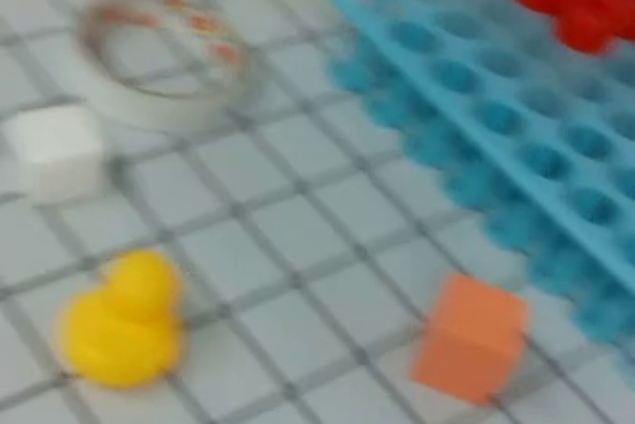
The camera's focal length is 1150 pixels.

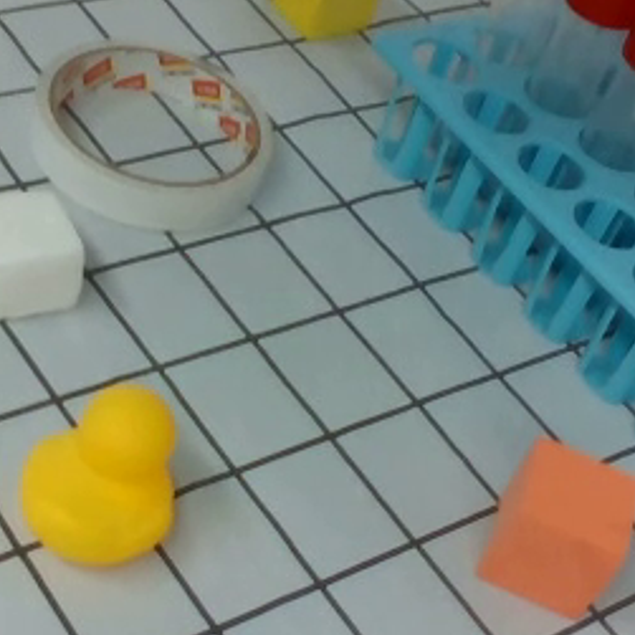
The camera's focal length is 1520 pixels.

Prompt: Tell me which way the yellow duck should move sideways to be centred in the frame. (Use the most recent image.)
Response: right

